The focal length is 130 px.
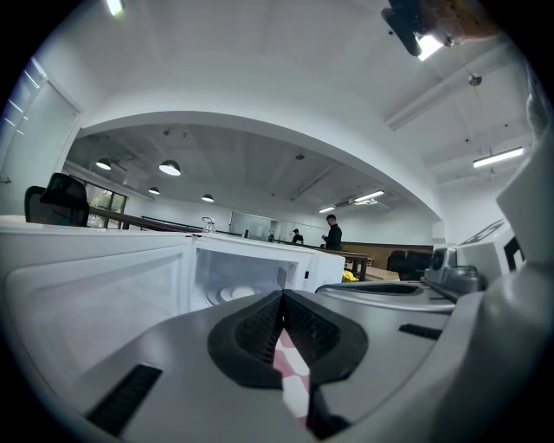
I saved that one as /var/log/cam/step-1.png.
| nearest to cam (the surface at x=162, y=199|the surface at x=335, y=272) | surface at x=335, y=272 |
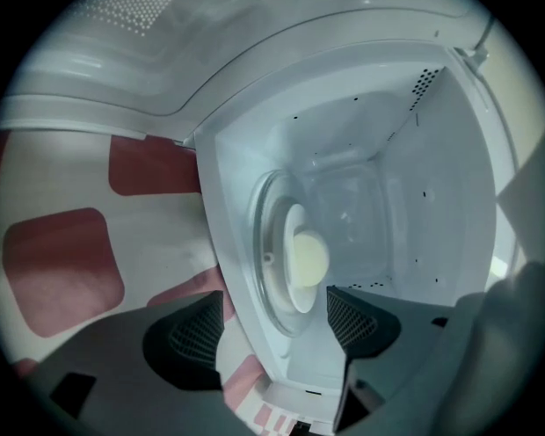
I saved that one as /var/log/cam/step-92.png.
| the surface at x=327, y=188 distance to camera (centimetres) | 30 |
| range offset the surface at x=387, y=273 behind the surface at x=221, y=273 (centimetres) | 11 |
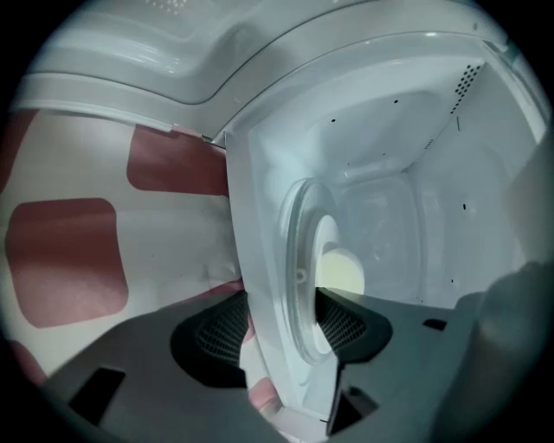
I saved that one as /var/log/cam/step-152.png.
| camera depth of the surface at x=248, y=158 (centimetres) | 8 |
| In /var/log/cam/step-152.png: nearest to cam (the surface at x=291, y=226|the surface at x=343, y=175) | surface at x=291, y=226 |
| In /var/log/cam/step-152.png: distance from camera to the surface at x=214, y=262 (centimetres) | 10 |
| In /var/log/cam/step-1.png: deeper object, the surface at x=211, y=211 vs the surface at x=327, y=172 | surface at x=211, y=211 |
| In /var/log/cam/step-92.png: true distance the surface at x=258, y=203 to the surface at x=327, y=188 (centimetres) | 23 |
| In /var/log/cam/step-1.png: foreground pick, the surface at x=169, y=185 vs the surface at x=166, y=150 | surface at x=166, y=150 |
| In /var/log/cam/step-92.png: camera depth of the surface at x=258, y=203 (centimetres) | 12 |
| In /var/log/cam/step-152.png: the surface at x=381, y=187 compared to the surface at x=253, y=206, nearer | surface at x=253, y=206 |
